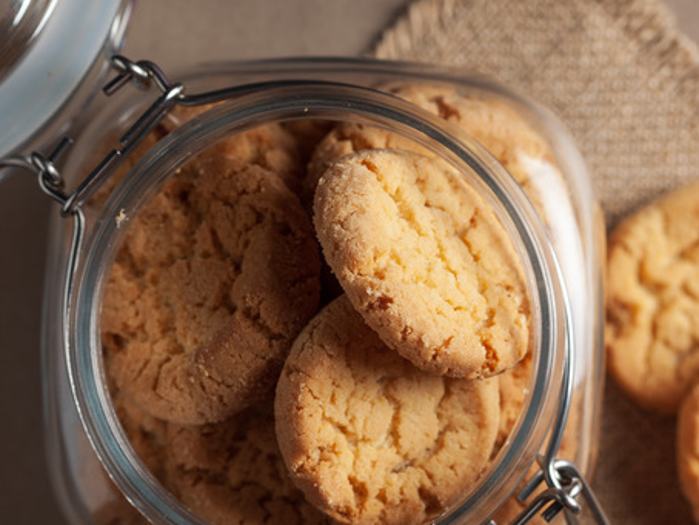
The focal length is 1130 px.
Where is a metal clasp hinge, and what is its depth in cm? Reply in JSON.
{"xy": [114, 154], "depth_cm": 24.3}
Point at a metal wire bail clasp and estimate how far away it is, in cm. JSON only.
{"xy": [542, 510], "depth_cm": 26.5}
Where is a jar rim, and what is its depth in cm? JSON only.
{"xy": [541, 345], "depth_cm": 23.1}
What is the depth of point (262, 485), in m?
0.249
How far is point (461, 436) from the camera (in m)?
0.236
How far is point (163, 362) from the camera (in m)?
0.238
